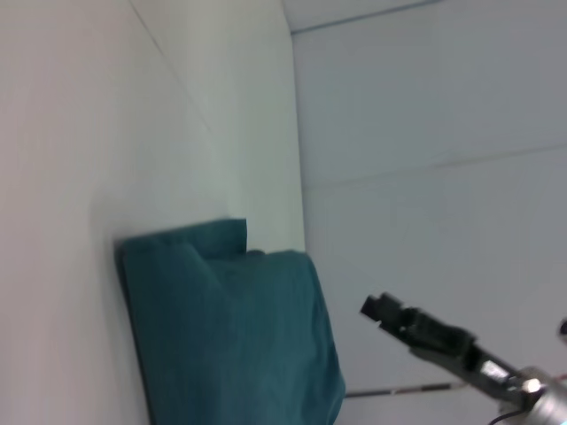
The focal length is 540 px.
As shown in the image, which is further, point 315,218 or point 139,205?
point 315,218

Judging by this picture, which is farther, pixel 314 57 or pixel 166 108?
pixel 314 57

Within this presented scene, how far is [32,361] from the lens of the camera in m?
0.228

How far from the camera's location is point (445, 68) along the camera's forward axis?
1004 millimetres

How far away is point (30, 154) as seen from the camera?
0.249 metres

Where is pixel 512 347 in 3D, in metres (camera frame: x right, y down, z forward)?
(0.346, 0.194, 0.804)

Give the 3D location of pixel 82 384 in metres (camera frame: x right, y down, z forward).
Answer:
(-0.093, 0.080, 0.259)

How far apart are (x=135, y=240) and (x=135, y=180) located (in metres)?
0.044

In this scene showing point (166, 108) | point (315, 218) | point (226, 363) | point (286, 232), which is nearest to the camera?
point (226, 363)

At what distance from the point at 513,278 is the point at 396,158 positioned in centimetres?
28.0

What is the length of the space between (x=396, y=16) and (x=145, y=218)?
35.43 inches

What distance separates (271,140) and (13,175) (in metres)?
0.589

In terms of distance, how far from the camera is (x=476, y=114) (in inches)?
37.41

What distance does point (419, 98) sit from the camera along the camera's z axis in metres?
0.996

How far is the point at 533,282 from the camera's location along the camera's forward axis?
0.827 meters

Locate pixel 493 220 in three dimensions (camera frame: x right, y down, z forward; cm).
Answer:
(34.7, 0.6, 87.6)

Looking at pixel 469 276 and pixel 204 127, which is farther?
pixel 469 276

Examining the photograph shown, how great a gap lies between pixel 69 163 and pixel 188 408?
0.148m

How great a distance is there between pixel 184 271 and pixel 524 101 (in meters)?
0.817

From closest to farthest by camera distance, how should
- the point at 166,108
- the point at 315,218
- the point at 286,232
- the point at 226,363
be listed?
the point at 226,363, the point at 166,108, the point at 286,232, the point at 315,218

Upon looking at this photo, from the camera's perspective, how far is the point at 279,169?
830mm

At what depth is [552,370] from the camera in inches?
30.72

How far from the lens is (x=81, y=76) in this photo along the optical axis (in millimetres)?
304
